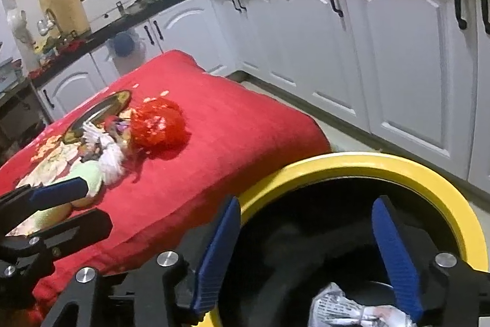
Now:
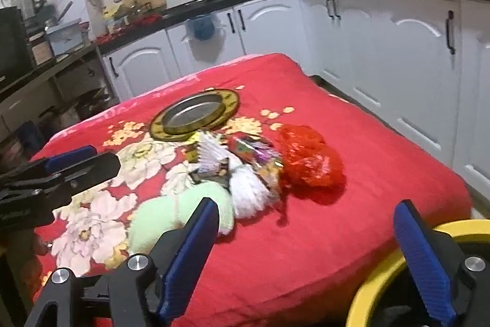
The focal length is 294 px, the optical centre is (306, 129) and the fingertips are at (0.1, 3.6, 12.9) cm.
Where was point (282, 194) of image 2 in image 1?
[138, 157]
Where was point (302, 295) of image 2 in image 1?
[145, 238]
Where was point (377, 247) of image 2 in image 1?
[208, 187]
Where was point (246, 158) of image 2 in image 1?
[116, 136]
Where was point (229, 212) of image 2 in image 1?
[97, 181]
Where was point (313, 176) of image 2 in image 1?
[151, 134]
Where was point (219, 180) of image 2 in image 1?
[95, 158]
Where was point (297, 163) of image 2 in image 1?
[140, 126]
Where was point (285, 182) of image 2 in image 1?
[142, 148]
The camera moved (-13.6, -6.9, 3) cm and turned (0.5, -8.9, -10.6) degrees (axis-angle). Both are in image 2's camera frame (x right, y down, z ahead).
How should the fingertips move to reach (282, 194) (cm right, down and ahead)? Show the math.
Match in image 1: (138, 157)
Lens distortion: too large to triangulate
Depth: about 33.6 cm
Right of the camera = (x - centre x) * depth / focal length = (282 - 306) * 33.6 / 294 = -2.7 cm
Down from the camera = (y - centre y) * depth / focal length = (194 - 129) * 33.6 / 294 = 7.4 cm
Offset = (right, down, depth) - fingertips = (-2.7, 7.4, 33.6) - (0.1, 3.6, 12.9) = (-2.8, 3.8, 20.7) cm
Is that point where the fingertips would close? no
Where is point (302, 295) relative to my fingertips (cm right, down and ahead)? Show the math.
Match in image 1: (145, 238)
Lens distortion: too large to triangulate
Depth: about 24.0 cm
Right of the camera: about -0.4 cm
Down from the camera: about 15.2 cm
Offset = (right, down, depth) - fingertips = (-0.4, 15.2, 24.0) - (0.1, 3.6, 12.9) = (-0.5, 11.6, 11.1) cm
Is that point where the fingertips would close? no
